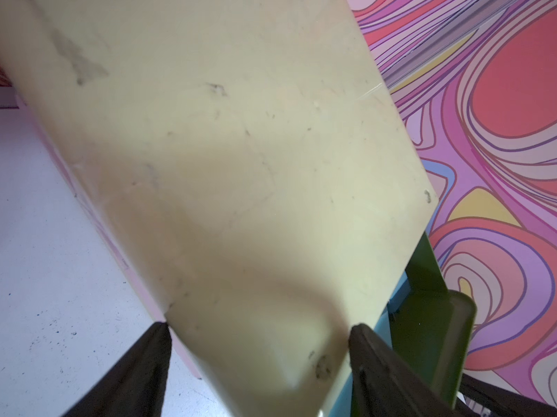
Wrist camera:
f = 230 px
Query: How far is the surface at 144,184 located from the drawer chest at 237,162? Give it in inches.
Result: The distance of the surface at 144,184 from the drawer chest at 237,162 is about 1.4 in.
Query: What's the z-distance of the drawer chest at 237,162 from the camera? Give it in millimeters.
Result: Measured from the camera, the drawer chest at 237,162 is 92 mm away.
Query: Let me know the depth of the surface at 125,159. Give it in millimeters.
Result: The estimated depth of the surface at 125,159 from the camera is 71 mm.
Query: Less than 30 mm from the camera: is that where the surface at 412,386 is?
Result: No
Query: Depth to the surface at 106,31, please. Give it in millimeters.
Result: The camera is separated from the surface at 106,31 by 74 mm.
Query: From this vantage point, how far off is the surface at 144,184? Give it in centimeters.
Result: The camera sees the surface at 144,184 at a depth of 7.2 cm.
